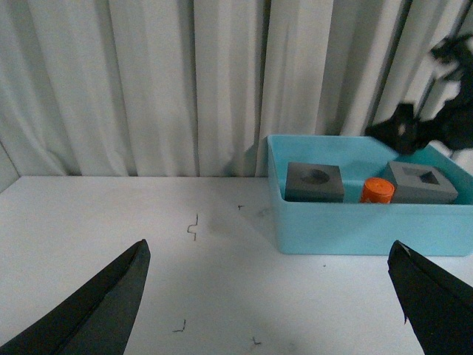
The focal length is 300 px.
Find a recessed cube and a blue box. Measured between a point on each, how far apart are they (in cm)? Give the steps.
Recessed cube: at (311, 183), depth ~ 47.4 cm
Blue box: at (349, 227), depth ~ 41.3 cm
Offset in the image plane ~ 7.3 cm
Depth offset = 47.4 - 41.3 = 6.1 cm
Straight-line distance = sqrt(offset in the image plane**2 + depth offset**2) = sqrt(7.3**2 + 6.1**2) = 9.5 cm
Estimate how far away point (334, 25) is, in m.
0.49
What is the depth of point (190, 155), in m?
0.62
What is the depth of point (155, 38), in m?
0.49
